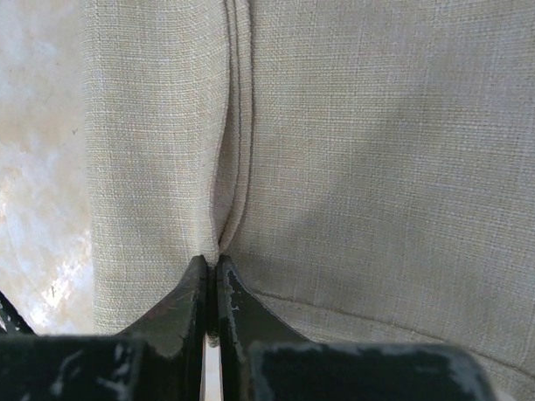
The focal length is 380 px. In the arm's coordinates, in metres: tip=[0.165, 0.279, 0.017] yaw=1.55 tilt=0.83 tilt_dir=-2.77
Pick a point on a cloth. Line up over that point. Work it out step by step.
Cloth: at (346, 141)
Spot straight below the gripper: (218, 262)
Error right in the image: about 0.048 m
Error up in the image: about 0.046 m
Image right, in the arm's axes = (cos(yaw), sin(yaw)) = (cos(1.55), sin(1.55)) = (0.021, 1.000)
Image up, in the arm's axes = (-sin(yaw), cos(yaw)) = (-1.000, 0.021)
Move = error right * image right + error up * image up = 0.048 * (0.021, 1.000) + 0.046 * (-1.000, 0.021) = (-0.045, 0.049) m
Target = tip + move = (0.165, 0.279) + (-0.045, 0.049) = (0.120, 0.328) m
Distance to move = sqrt((-0.045)^2 + 0.049^2) = 0.067 m
Lined up before the move (within 0.02 m)? 0.067 >= 0.02, so no
